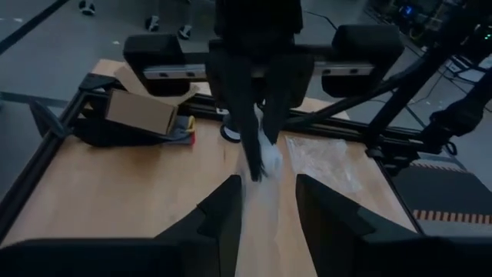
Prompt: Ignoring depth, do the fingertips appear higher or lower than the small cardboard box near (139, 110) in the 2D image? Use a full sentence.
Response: In the 2D image, the fingertips appear lower than the small cardboard box near (139, 110).

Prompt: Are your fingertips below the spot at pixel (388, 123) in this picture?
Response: Yes.

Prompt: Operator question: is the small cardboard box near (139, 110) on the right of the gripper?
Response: no

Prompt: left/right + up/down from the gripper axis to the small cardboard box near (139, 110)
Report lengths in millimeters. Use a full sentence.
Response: The gripper should go 193 mm to the left and 39 mm down.

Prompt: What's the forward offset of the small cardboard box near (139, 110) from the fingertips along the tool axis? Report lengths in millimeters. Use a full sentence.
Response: The forward offset of the small cardboard box near (139, 110) from the gripper's fingertips along the gripper's pointing direction is 312 mm.

